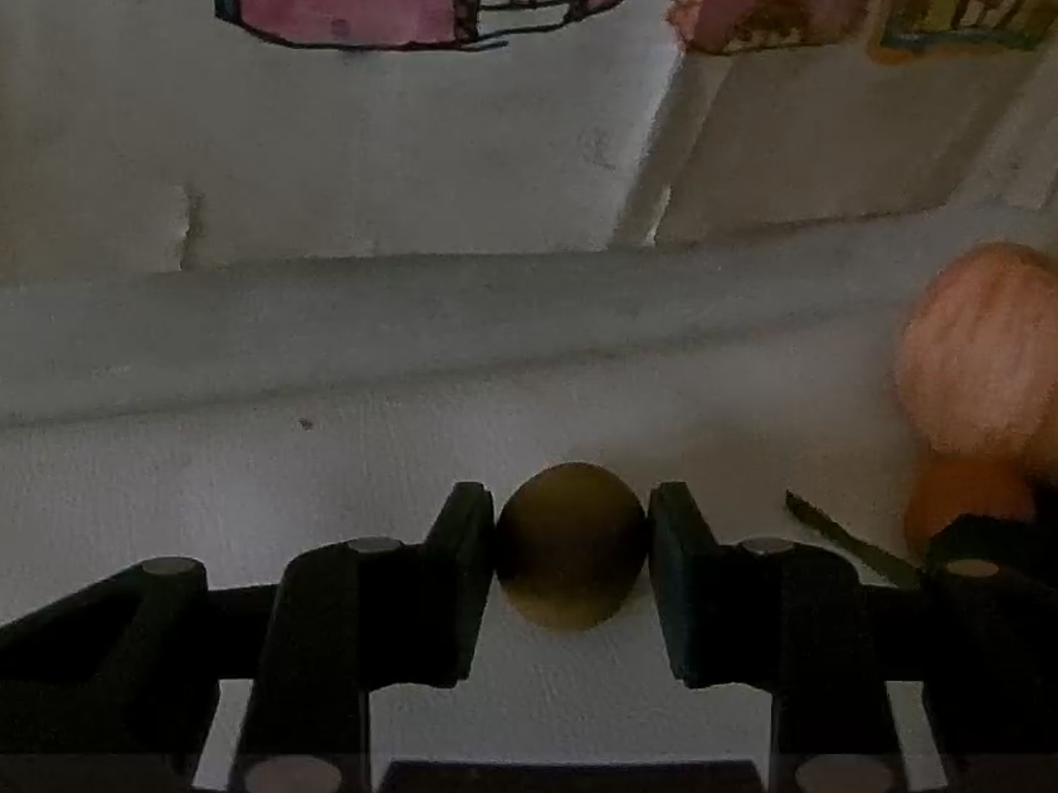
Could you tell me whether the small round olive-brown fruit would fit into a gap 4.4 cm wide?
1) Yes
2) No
1
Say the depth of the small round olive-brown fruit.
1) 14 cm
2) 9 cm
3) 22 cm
1
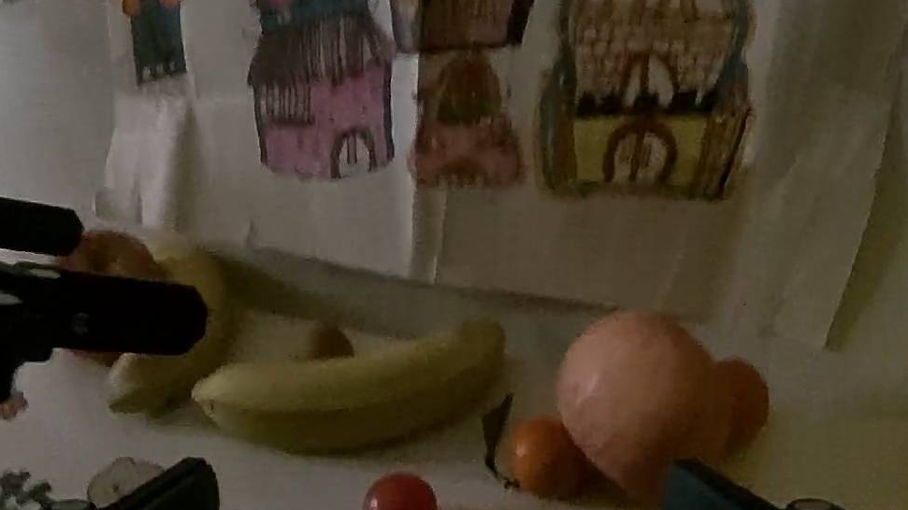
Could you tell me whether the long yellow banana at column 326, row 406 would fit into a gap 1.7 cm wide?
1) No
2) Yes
1
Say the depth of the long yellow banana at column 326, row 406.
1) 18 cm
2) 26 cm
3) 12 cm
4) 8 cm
2
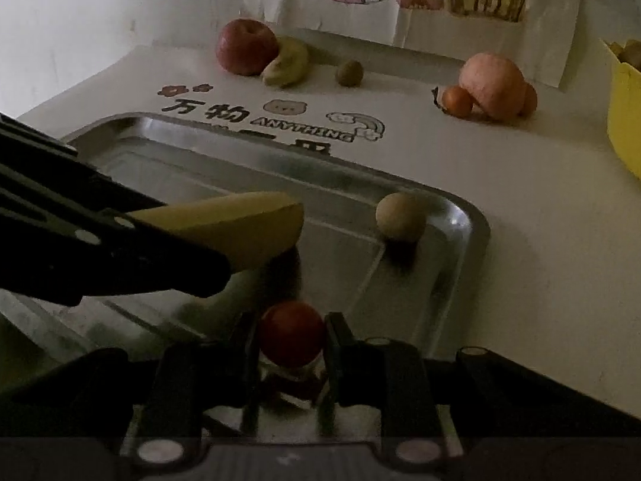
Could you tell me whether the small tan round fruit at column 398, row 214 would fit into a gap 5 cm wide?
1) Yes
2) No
1
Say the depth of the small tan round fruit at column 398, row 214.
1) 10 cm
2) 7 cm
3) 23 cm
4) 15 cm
3
